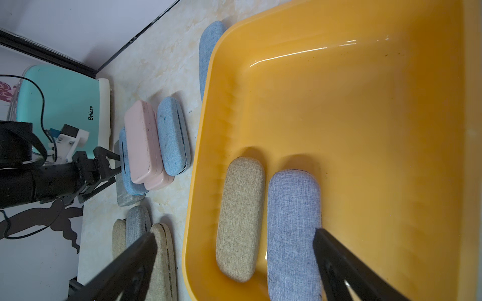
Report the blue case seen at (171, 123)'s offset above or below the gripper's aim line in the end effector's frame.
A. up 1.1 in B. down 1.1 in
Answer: B. down 1.1 in
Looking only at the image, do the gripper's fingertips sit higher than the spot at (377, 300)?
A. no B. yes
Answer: B. yes
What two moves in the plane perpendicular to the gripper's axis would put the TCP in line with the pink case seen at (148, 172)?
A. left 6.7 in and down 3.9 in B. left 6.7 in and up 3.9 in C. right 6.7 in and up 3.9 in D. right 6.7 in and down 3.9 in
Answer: A. left 6.7 in and down 3.9 in
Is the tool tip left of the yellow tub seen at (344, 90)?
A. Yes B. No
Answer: A. Yes
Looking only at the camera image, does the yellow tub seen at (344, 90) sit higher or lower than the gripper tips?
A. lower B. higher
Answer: B. higher
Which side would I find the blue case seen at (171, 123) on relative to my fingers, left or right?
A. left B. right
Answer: A. left
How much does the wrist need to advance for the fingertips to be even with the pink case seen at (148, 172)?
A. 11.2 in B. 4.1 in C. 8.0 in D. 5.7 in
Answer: C. 8.0 in
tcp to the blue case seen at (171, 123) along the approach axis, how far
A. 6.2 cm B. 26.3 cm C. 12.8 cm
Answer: B. 26.3 cm
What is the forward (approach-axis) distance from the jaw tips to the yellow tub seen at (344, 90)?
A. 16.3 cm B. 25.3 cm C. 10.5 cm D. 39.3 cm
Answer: A. 16.3 cm
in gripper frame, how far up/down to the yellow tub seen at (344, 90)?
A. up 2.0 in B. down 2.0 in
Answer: A. up 2.0 in
